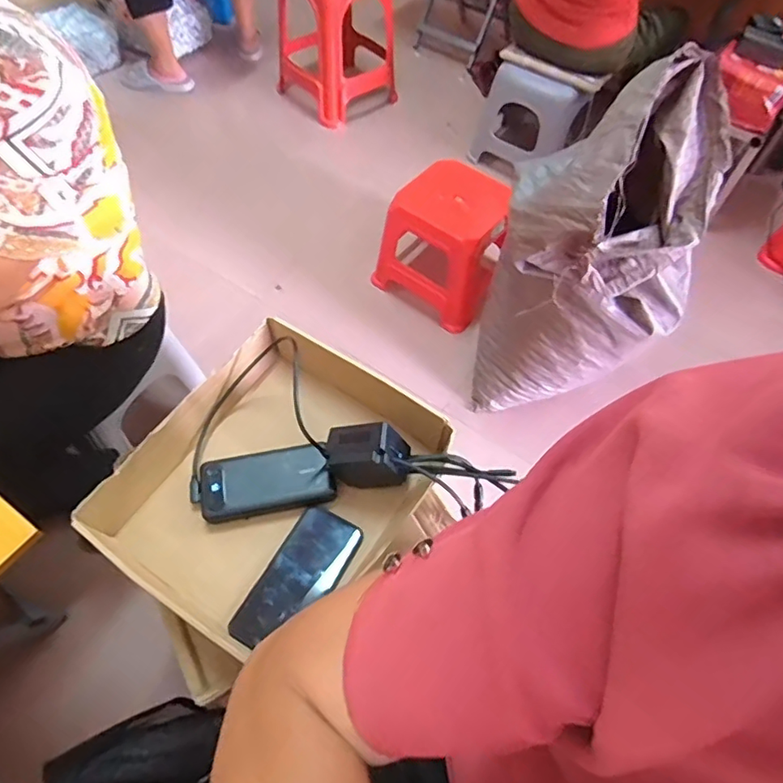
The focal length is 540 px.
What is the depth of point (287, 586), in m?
0.599
